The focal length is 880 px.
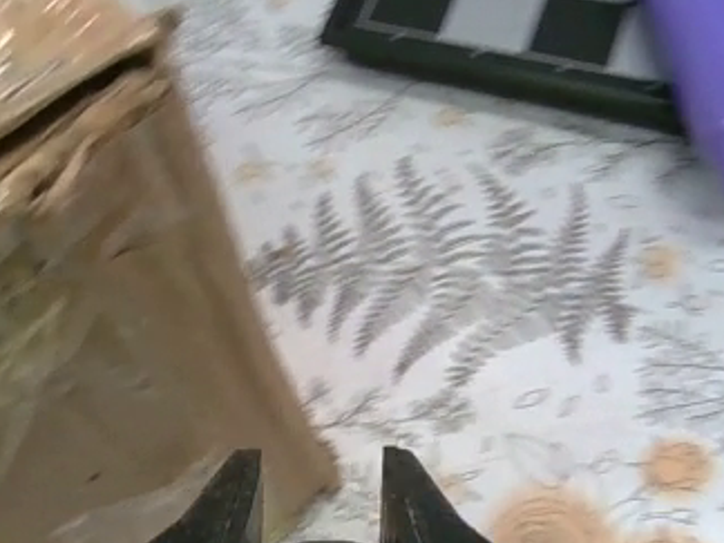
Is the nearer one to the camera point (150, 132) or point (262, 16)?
point (150, 132)

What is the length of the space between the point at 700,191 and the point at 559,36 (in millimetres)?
85

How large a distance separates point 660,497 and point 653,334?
0.203ft

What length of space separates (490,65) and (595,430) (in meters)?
0.155

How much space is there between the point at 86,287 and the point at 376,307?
0.680 ft

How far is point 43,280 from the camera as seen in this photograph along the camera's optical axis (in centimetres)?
13.8

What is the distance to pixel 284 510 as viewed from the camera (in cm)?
29.2

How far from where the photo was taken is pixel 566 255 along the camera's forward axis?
348 mm

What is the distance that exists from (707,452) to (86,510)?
0.214m

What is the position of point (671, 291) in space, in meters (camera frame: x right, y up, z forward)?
(0.117, -0.008, 0.336)

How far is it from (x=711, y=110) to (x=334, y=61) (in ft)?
0.548

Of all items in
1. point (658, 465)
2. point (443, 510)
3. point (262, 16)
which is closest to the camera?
point (443, 510)

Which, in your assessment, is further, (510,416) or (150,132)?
(510,416)

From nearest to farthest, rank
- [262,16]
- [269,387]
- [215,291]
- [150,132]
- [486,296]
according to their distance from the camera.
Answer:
1. [150,132]
2. [215,291]
3. [269,387]
4. [486,296]
5. [262,16]

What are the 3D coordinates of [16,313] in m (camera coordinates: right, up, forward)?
(-0.055, -0.007, 0.139)

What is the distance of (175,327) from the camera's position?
172 mm

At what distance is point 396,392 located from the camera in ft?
1.079

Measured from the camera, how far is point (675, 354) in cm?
32.4

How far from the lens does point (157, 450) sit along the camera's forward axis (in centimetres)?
20.0

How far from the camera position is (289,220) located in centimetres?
37.1

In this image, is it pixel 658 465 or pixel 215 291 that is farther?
pixel 658 465

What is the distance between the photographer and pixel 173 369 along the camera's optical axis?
0.597 ft

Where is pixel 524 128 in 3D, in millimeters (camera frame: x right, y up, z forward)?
(68, 59, 379)
